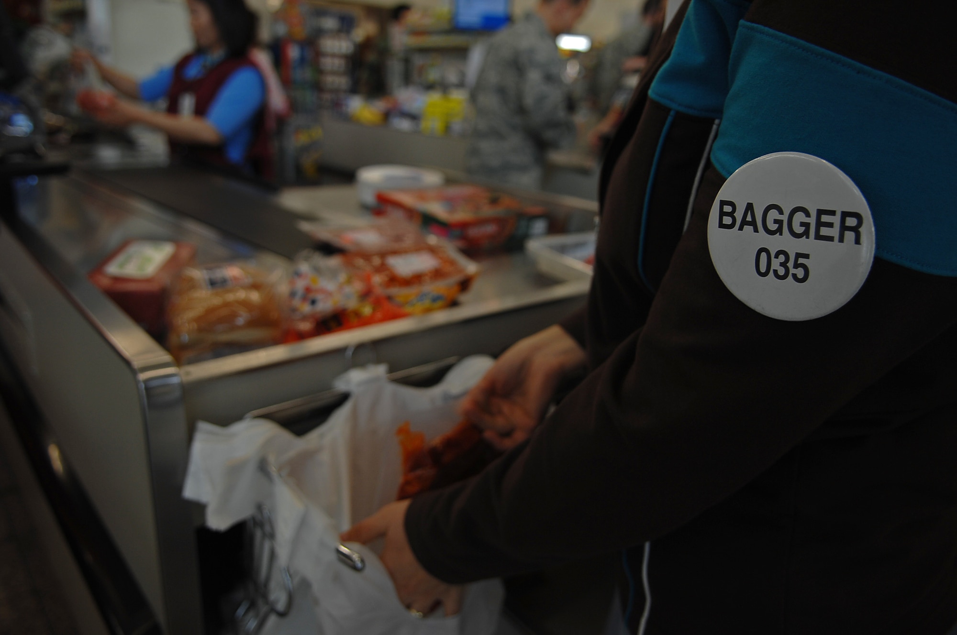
Order the plastic food container at (418, 274) and the conveyor belt by distance to the camera: which is closest?
A. the conveyor belt B. the plastic food container
=> B. the plastic food container
How far does the packaged product on shelf at (467, 214) extend at its longest?
A. 0.19 m B. 0.34 m
=> B. 0.34 m
Which of the packaged product on shelf at (467, 214) and the camouflage jacket at (519, 106) is at the front, depth-wise?
A. the packaged product on shelf B. the camouflage jacket
=> A. the packaged product on shelf
